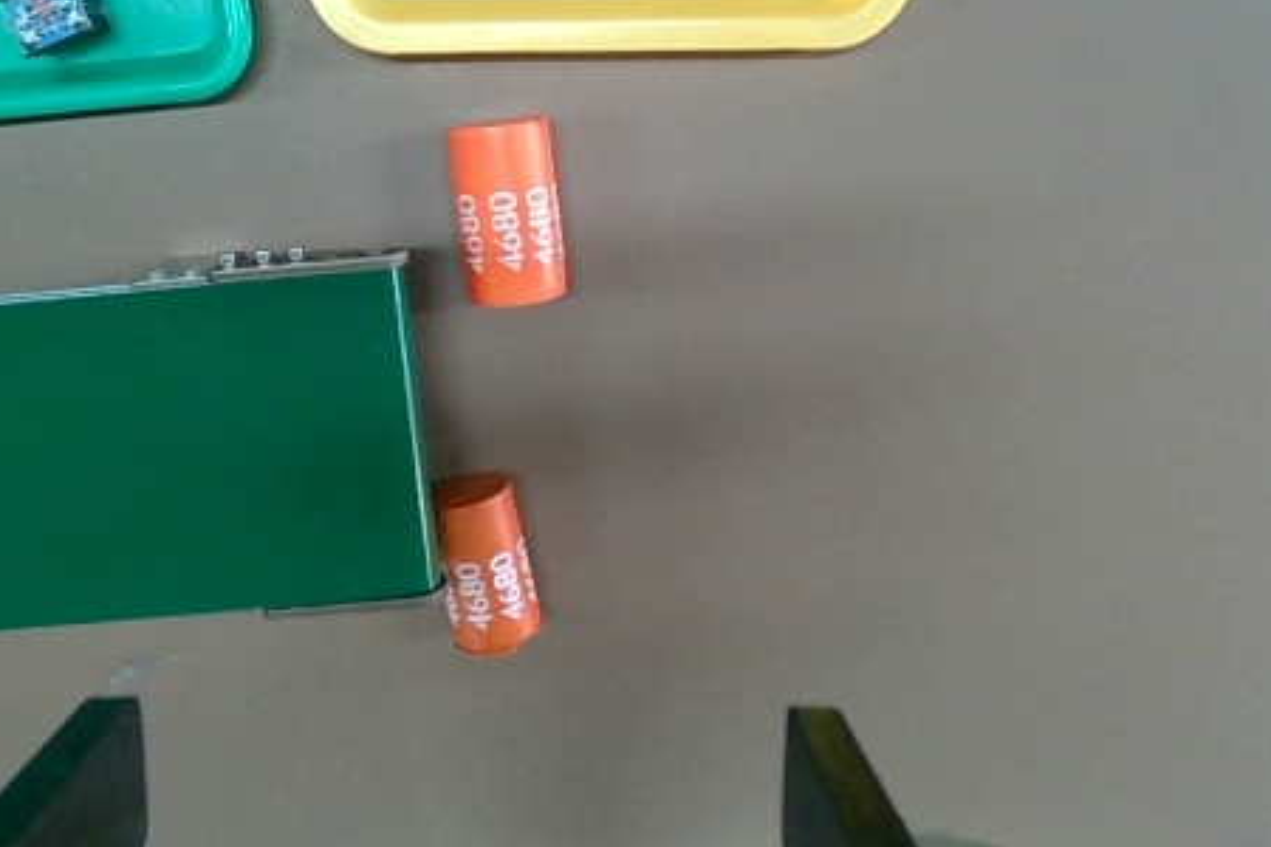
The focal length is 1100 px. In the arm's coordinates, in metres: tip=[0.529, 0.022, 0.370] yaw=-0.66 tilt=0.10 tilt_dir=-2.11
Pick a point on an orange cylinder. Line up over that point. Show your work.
Orange cylinder: pixel (504, 182)
Where the gripper would land: (506, 310)
Offset right in the picture ≈ 0.001 m
Offset up in the picture ≈ 0.056 m
Picture right, in the arm's axes = (cos(yaw), sin(yaw)) = (cos(-0.66), sin(-0.66)) = (0.790, -0.613)
Picture up, in the arm's axes = (-sin(yaw), cos(yaw)) = (0.613, 0.790)
Move = offset right × picture right + offset up × picture up = 0.001 × (0.790, -0.613) + 0.056 × (0.613, 0.790) = (0.035, 0.044) m
Target = tip + move = (0.529, 0.022) + (0.035, 0.044) = (0.564, 0.066) m
Length of the move = √(0.035² + 0.044²) = 0.056 m
Lined up before moving (within 0.02 m)? 0.056 ≥ 0.02, so no
